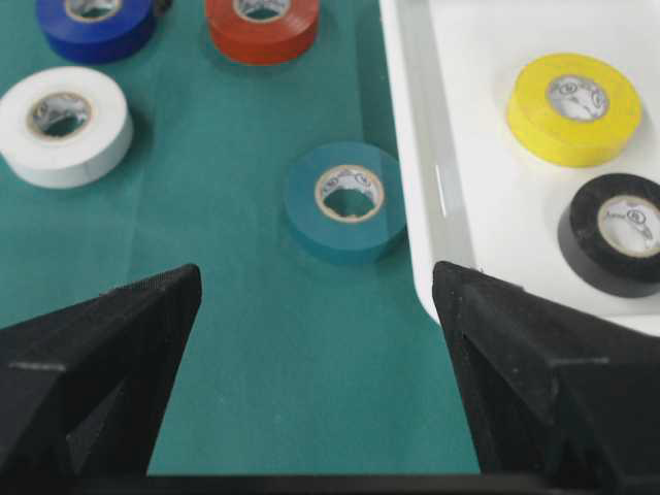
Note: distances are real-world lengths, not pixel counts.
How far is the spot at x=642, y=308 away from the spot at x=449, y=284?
around 247 mm

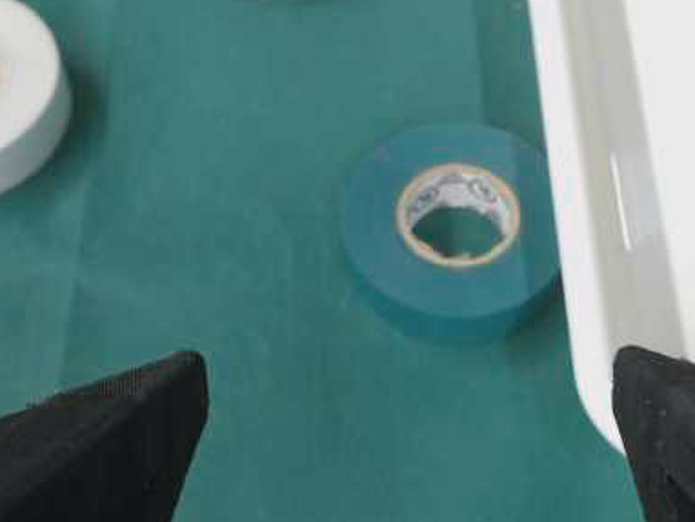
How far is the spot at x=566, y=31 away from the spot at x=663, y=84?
around 54 mm

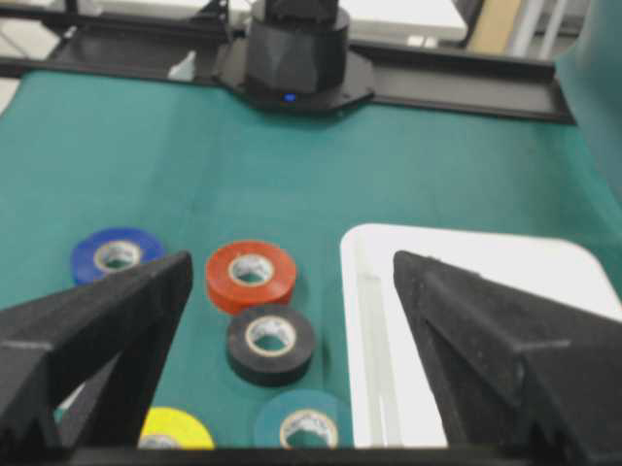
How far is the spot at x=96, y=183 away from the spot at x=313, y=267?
around 219 mm

